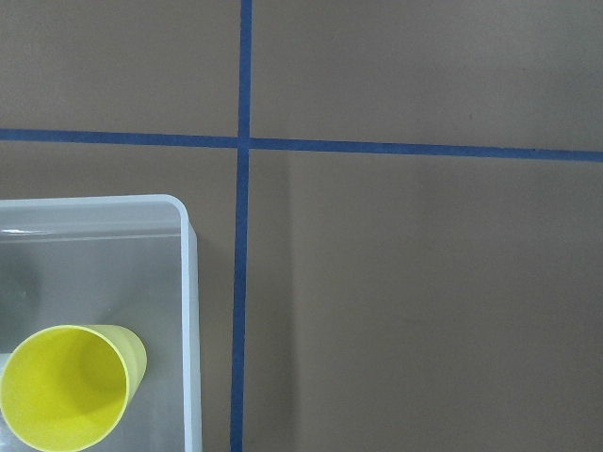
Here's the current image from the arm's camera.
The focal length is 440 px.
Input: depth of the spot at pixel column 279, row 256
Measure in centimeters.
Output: Its depth is about 37.0 centimeters.
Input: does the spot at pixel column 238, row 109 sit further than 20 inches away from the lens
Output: no
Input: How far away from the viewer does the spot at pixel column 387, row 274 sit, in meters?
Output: I'd say 0.377 meters.
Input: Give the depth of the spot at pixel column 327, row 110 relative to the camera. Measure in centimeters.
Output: About 38.6 centimeters from the camera.
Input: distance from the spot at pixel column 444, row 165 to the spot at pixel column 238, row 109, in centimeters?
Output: The distance is about 18.8 centimeters.
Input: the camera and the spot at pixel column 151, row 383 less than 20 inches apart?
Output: yes
